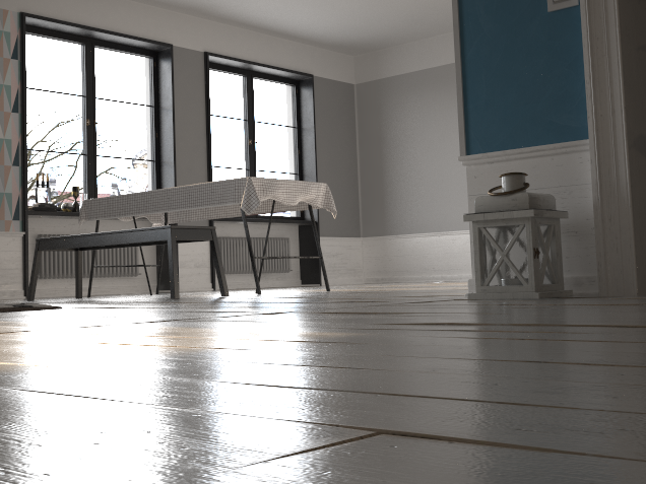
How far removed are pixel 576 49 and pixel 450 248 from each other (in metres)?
7.42

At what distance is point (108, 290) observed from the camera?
895 centimetres

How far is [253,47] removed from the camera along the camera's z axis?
10378 millimetres

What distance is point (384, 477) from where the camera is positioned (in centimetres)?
48

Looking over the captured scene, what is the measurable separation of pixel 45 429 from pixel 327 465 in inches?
10.1

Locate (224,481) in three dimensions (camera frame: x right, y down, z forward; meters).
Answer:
(-0.05, 0.13, 0.47)

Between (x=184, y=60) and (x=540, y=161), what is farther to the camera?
(x=184, y=60)

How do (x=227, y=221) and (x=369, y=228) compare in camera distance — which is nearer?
(x=227, y=221)

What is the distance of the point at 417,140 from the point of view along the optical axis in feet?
36.8

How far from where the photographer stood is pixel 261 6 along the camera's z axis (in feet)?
31.0

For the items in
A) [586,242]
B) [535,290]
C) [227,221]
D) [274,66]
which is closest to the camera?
[535,290]

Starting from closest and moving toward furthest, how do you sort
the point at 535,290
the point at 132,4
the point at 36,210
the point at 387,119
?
the point at 535,290 → the point at 36,210 → the point at 132,4 → the point at 387,119

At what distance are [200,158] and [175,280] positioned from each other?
4342 millimetres

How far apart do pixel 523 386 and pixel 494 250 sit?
2.63m

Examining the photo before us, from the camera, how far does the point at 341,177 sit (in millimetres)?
11522

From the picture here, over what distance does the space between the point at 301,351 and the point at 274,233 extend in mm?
9621

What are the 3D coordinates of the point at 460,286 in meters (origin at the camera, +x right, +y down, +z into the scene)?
(1.01, 0.33, 6.78)

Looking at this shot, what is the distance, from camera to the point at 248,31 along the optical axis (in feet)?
33.9

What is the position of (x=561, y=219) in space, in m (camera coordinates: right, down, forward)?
(0.93, -0.09, 3.59)

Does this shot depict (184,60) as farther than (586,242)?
Yes

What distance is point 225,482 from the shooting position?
1.54 feet

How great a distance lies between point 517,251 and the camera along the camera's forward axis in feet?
11.1

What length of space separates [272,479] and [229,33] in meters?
9.98
